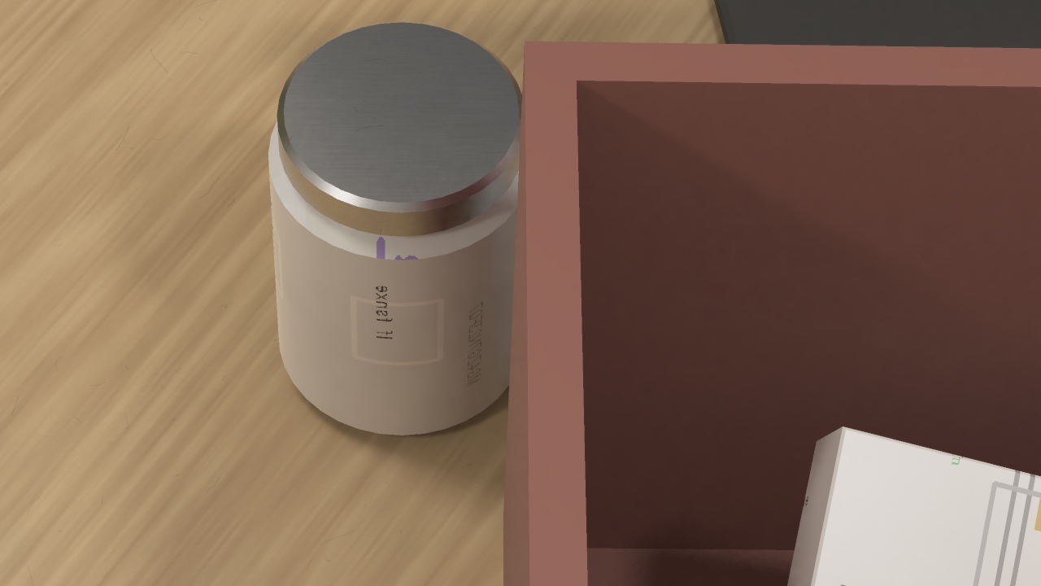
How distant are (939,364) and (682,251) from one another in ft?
0.30

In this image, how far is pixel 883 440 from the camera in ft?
2.70

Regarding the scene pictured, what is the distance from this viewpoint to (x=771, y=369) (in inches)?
34.40

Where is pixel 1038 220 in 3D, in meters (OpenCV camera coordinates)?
(0.136, -0.019, 0.820)

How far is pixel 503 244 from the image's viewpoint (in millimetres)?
914

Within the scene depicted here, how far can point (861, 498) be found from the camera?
2.691 feet

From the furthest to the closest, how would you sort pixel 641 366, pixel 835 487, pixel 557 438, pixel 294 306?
pixel 294 306, pixel 641 366, pixel 835 487, pixel 557 438

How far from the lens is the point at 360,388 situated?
0.95 m

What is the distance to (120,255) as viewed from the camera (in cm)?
101.4

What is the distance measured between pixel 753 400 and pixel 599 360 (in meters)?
0.05

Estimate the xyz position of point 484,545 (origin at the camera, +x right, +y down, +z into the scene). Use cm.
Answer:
(-1.1, 7.7, 95.1)

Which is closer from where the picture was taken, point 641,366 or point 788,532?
point 641,366

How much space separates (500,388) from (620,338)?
119mm

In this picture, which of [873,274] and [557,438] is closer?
[557,438]

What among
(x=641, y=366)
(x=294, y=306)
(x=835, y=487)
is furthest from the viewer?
(x=294, y=306)

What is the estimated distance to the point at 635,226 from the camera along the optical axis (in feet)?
2.69

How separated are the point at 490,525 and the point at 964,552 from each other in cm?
18.4

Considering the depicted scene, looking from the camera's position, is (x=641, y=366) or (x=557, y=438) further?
(x=641, y=366)

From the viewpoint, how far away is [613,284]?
2.761 ft

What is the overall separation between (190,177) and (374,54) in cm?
13.9

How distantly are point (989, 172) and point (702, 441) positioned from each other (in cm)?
14.1

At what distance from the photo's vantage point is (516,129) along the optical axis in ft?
2.95

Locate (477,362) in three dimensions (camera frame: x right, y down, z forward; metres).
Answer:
(-0.013, 0.021, 0.950)
